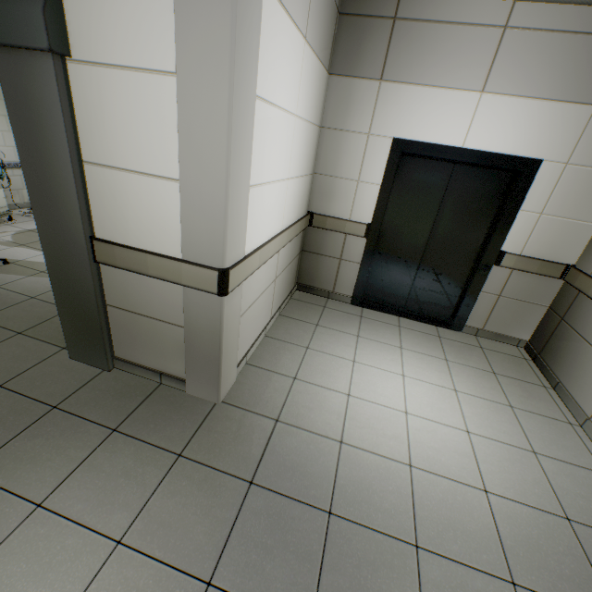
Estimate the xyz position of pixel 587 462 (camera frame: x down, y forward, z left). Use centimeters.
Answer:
(132, 234, -231)

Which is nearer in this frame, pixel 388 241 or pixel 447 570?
pixel 447 570

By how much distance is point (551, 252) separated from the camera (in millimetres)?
3324

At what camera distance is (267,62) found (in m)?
1.75

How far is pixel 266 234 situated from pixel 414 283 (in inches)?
94.1

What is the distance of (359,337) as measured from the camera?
137 inches

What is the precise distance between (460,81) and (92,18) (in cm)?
312

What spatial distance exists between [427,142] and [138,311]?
3288 mm

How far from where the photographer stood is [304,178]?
3.29m

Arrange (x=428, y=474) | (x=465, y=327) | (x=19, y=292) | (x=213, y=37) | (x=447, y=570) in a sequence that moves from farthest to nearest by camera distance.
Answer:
(x=465, y=327) > (x=19, y=292) > (x=428, y=474) > (x=447, y=570) > (x=213, y=37)

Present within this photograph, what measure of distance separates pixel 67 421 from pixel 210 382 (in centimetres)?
95

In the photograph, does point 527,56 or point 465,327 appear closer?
point 527,56

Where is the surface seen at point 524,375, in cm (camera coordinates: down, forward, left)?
(88, 329, -253)

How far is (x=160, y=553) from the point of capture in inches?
57.9

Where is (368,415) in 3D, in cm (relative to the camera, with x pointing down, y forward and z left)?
(99, 245, -60)

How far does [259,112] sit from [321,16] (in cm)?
145

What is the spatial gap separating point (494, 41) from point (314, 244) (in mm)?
2636

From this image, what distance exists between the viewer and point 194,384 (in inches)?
91.1

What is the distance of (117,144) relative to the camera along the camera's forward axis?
170cm

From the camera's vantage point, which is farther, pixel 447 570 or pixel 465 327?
pixel 465 327

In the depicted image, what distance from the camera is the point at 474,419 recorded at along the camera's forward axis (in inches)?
102

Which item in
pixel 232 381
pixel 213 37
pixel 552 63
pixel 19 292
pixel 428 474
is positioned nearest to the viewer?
pixel 213 37

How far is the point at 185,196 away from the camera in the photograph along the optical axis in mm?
1688
